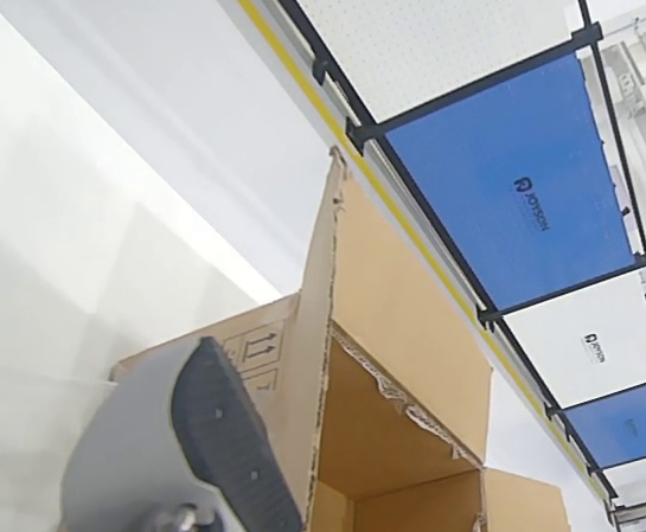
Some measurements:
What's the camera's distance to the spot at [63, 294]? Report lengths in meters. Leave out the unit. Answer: 0.455
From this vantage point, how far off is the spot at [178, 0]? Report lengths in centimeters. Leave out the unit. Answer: 195.7
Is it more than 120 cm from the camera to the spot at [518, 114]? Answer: yes
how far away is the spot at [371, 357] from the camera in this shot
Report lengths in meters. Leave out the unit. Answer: 0.440
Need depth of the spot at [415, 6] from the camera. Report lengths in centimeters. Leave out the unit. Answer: 229.7
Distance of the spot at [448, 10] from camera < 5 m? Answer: yes
